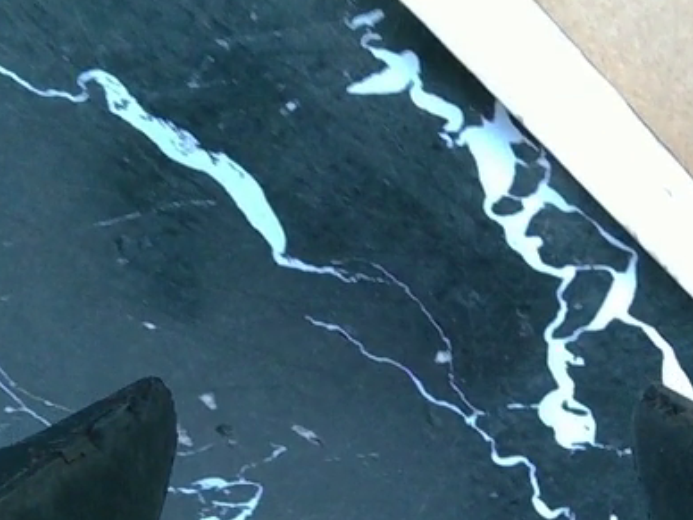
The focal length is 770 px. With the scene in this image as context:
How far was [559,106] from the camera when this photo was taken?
0.420ft

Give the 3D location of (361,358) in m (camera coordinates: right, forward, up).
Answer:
(0.004, 0.172, -0.022)

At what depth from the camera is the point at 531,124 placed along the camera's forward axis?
129 mm

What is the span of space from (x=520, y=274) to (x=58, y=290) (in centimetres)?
9.6

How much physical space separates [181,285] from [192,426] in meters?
0.037

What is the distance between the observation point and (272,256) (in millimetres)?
159

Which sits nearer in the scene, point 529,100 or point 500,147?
point 529,100

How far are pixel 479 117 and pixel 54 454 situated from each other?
9.4 cm

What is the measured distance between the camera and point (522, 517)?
0.649 ft

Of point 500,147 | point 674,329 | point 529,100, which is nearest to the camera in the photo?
point 529,100

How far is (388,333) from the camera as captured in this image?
0.556ft

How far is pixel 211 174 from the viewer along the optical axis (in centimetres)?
15.1

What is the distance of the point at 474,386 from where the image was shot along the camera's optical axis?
0.582ft

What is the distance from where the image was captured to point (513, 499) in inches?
7.66

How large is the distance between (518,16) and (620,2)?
0.022 meters

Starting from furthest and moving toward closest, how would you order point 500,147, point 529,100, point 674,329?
point 674,329 > point 500,147 > point 529,100

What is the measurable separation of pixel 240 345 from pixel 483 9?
87 mm

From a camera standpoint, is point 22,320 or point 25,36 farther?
point 22,320

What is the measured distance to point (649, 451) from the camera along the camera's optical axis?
5.17 inches

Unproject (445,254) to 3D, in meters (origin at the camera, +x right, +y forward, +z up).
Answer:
(0.021, 0.161, 0.001)

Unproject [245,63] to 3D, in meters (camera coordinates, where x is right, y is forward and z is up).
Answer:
(-0.018, 0.142, 0.035)

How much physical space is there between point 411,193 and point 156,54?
0.054m

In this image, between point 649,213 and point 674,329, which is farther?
point 674,329
